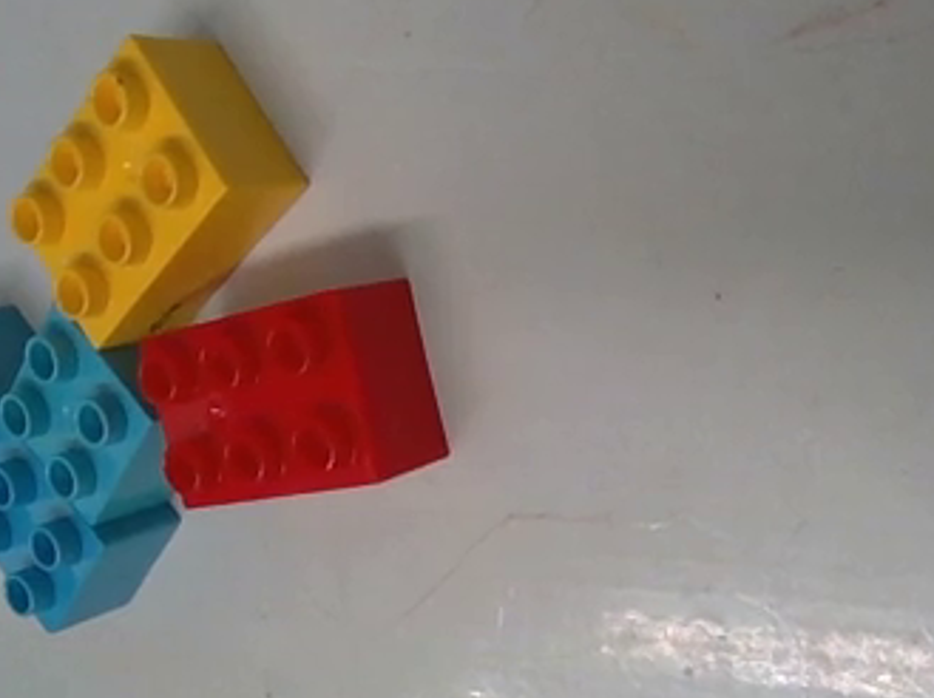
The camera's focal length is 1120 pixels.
If I put my fingers on the left side of the red brick at pixel (296, 392), from the camera's view, are they between the red brick at pixel (296, 392) and the yellow brick at pixel (154, 183)?
yes
Suppose a robot drags the yellow brick at pixel (154, 183) a little to the left. Relative to the image, is that toward the centre or away from the centre?
away from the centre
